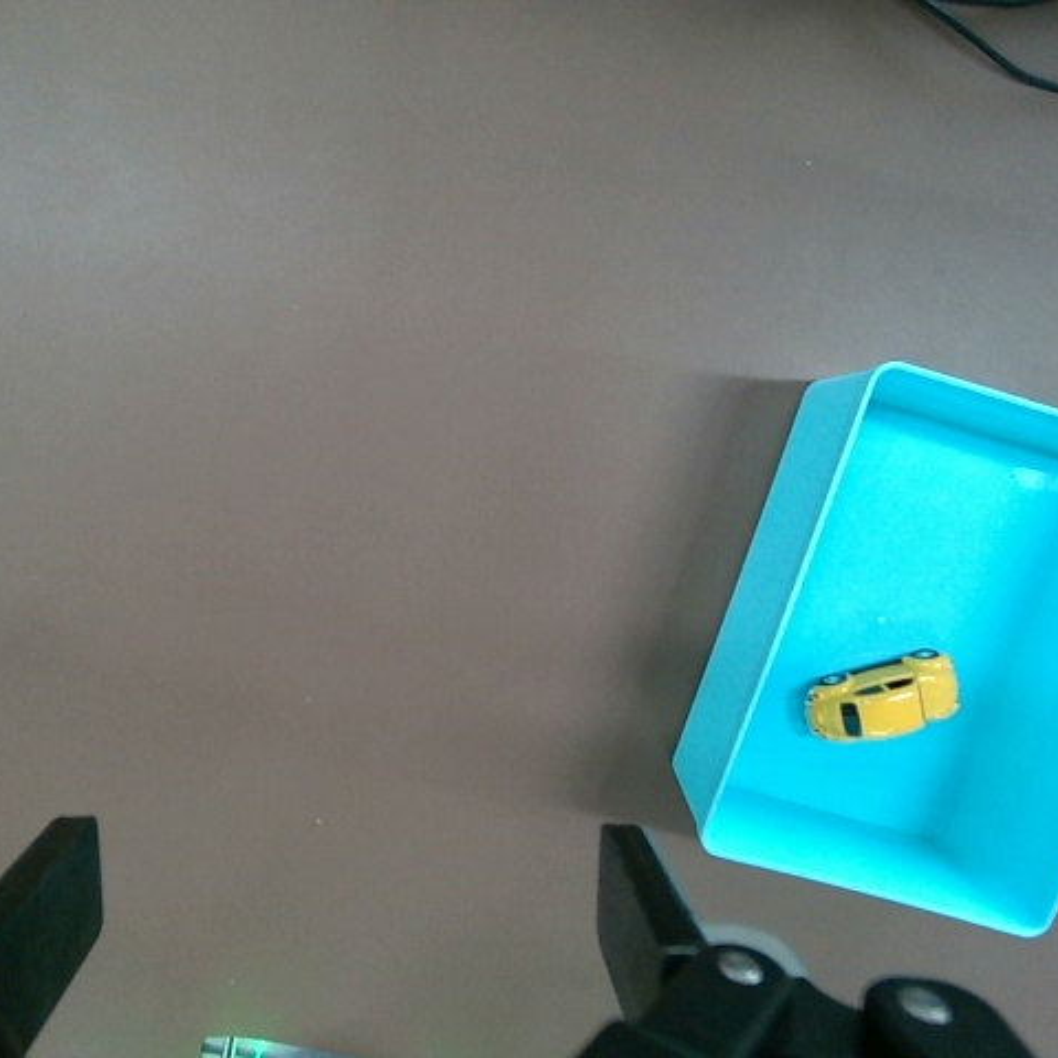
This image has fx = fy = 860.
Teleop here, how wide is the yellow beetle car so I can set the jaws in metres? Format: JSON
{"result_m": 0.049}
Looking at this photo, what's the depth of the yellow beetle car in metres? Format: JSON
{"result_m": 0.589}
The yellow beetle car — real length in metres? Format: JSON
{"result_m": 0.104}
